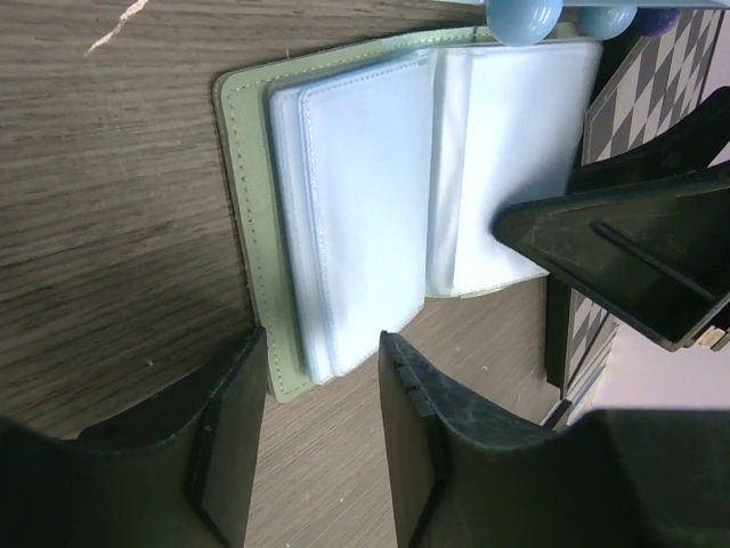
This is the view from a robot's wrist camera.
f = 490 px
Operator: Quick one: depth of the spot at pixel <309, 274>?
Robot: 14.7 cm.
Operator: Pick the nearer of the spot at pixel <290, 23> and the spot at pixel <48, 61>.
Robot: The spot at pixel <48, 61>.
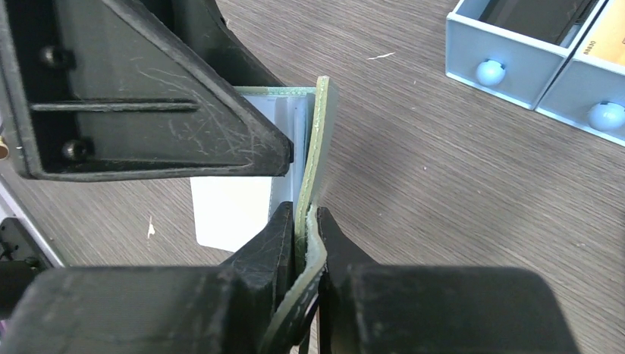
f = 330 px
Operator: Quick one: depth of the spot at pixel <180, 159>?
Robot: 11.3 cm.
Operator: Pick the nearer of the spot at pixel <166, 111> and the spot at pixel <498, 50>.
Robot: The spot at pixel <166, 111>.
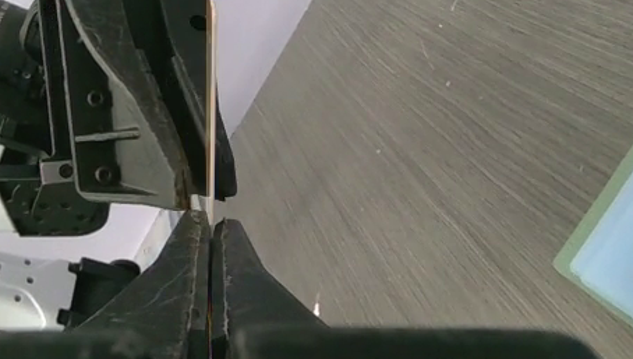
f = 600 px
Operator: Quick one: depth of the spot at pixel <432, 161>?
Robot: 40.9 cm.
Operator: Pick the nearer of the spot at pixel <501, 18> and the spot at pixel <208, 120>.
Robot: The spot at pixel <208, 120>.
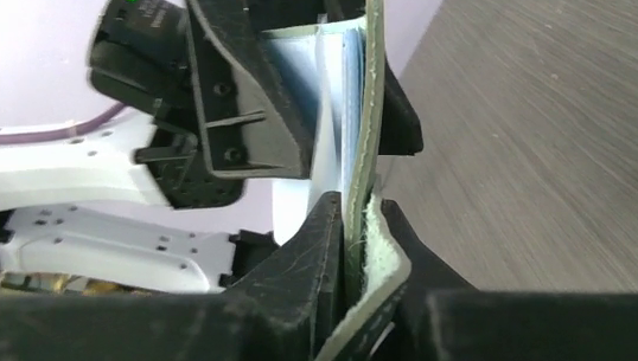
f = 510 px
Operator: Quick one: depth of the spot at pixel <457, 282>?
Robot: 8.4 cm.
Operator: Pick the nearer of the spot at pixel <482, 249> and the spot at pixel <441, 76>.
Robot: The spot at pixel <482, 249>.
